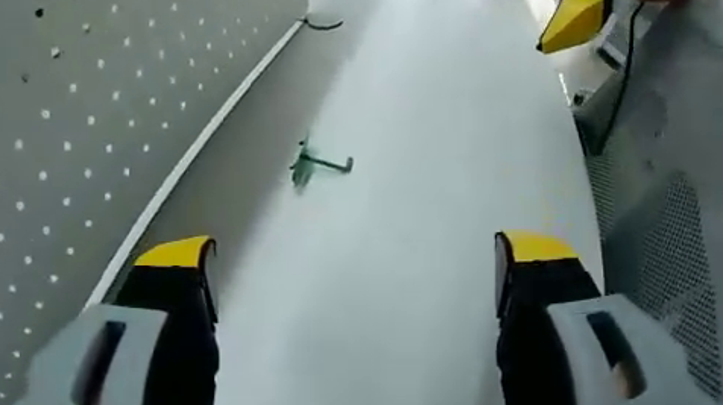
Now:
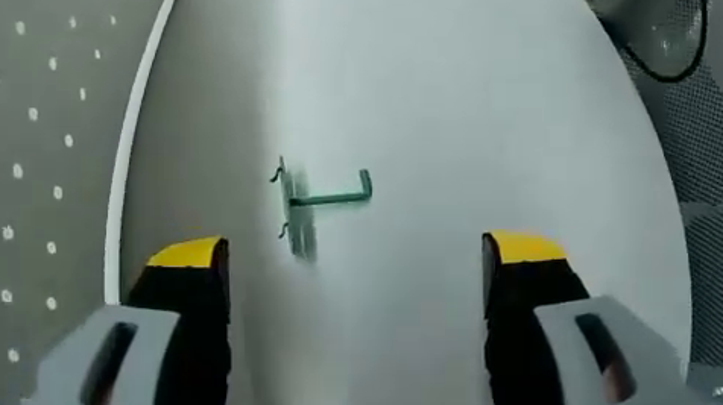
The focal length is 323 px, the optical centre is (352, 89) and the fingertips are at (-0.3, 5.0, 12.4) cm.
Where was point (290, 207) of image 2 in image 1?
[301, 158]
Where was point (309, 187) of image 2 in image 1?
[318, 156]
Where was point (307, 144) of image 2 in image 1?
[326, 137]
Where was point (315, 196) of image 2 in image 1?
[318, 159]
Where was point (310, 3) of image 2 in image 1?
[364, 71]
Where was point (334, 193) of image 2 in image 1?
[330, 161]
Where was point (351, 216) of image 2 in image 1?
[334, 177]
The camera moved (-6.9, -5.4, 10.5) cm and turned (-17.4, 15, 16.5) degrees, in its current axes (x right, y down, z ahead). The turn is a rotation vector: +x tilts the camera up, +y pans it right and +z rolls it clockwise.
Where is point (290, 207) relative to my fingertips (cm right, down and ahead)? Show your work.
In image 1: (301, 158)
Lens distortion: small
Without the rotation = (301, 158) rotated by (17.4, -15, -16.5) degrees = (221, 86)
Disparity in y = 86 - 207 = -121 px
Pixels from centre = 86 - 89 = -3 px
Depth = (focal length × move down - pixels from centre × move ahead) / disparity = (323 × (-5.4) - (-3) × 10.5) / (-121) = (-1744.2 - (-31.5)) / (-121) = -1712.7 / (-121) = 14.2 cm
Right of the camera ≈ -2.9 cm
Down from the camera ≈ 5.5 cm
From the fingertips = (right, down, depth) - fingertips = (-2.9, 5.5, 14.2) - (-0.3, 5.0, 12.4) = (-2.6, 0.5, 1.8) cm
Between the fingers? no
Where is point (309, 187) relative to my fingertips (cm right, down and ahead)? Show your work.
In image 1: (318, 156)
Lens distortion: small
Without the rotation = (318, 156) rotated by (17.4, -15, -16.5) degrees = (238, 78)
Disparity in y = 78 - 187 = -109 px
Pixels from centre = 78 - 89 = -11 px
Depth = (focal length × move down - pixels from centre × move ahead) / disparity = (323 × (-5.4) - (-11) × 10.5) / (-109) = (-1744.2 - (-115.5)) / (-109) = -1628.7 / (-109) = 14.9 cm
Right of the camera ≈ -2.1 cm
Down from the camera ≈ 4.7 cm
From the fingertips = (right, down, depth) - fingertips = (-2.1, 4.7, 14.9) - (-0.3, 5.0, 12.4) = (-1.8, -0.3, 2.5) cm
Between the fingers? no
